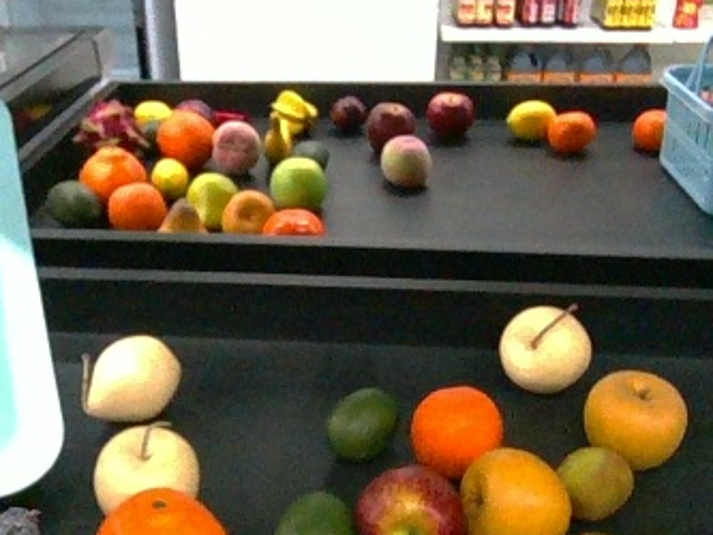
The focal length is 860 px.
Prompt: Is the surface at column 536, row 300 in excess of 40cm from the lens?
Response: Yes

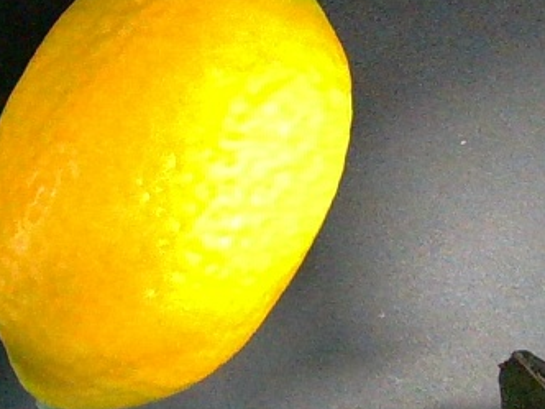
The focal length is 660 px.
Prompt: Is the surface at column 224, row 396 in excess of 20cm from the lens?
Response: No

